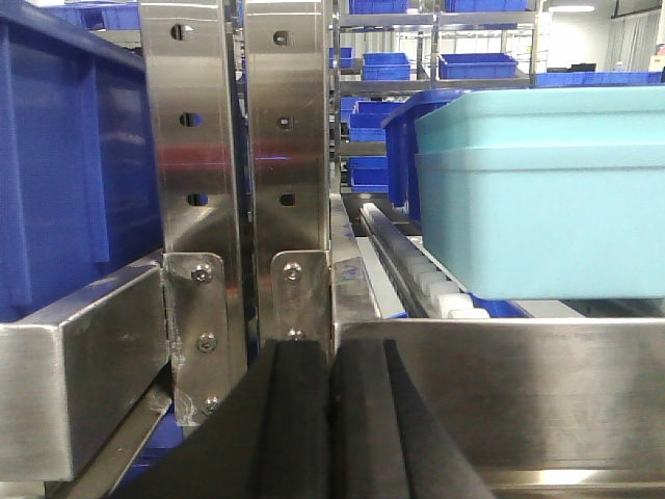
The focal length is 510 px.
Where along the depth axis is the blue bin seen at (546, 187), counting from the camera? Estimated at 32.6 centimeters.
